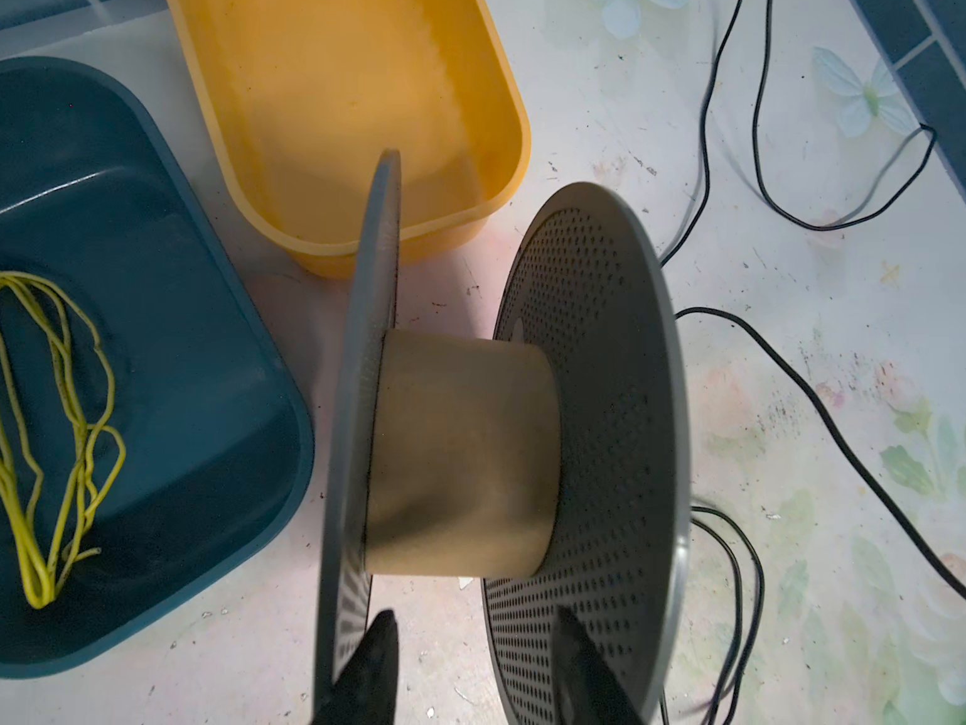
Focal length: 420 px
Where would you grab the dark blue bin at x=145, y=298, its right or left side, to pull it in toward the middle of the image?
Right
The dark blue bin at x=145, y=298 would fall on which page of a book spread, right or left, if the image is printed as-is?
Left
